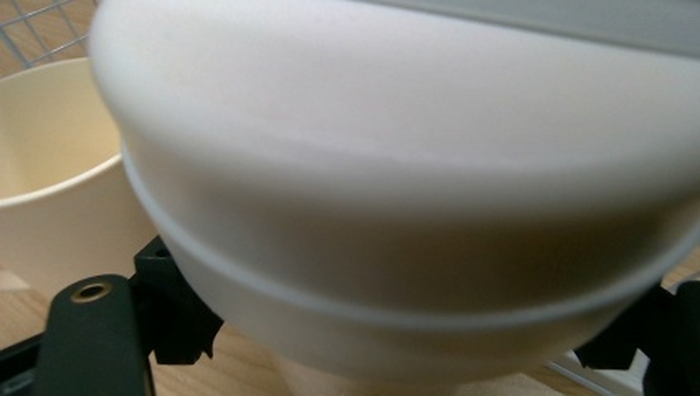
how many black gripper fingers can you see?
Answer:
there are two black gripper fingers.
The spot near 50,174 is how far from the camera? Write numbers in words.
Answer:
Fifteen centimetres.
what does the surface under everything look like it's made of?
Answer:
it looks like it's made of light wood.
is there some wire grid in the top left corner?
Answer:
yes, there is
